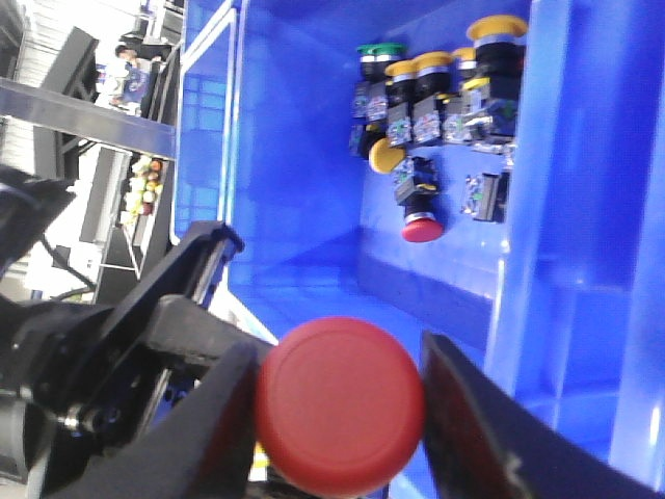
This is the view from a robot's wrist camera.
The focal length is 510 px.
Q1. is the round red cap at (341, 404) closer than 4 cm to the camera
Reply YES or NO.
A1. NO

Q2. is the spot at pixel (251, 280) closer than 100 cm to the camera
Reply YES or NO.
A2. YES

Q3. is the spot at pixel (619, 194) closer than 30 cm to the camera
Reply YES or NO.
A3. YES

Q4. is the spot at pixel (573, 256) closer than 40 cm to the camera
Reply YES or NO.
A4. YES

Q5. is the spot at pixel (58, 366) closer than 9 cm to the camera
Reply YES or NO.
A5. NO

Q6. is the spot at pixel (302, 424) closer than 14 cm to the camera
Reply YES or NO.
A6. YES

